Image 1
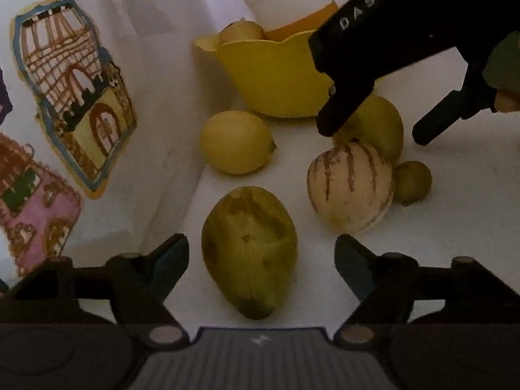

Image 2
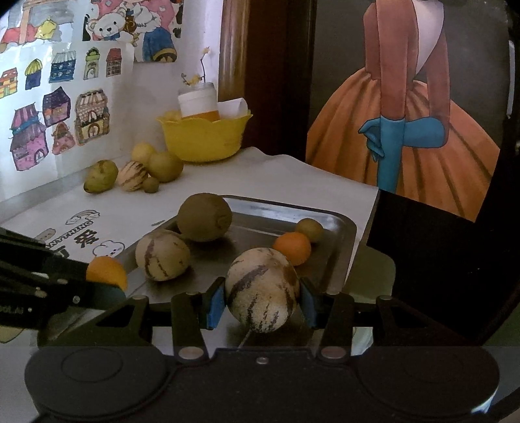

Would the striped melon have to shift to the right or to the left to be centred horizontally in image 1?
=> left
